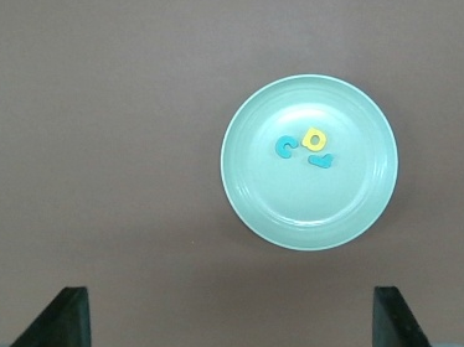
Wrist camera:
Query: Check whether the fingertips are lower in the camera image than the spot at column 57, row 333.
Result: Nope
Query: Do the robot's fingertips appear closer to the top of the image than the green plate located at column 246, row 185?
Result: Nope
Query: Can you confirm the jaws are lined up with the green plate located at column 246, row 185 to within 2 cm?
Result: Nope
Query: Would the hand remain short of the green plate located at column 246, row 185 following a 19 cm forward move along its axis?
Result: Yep
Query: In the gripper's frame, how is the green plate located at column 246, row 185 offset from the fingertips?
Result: 1.0 cm to the left, 5.2 cm down, 38.5 cm forward
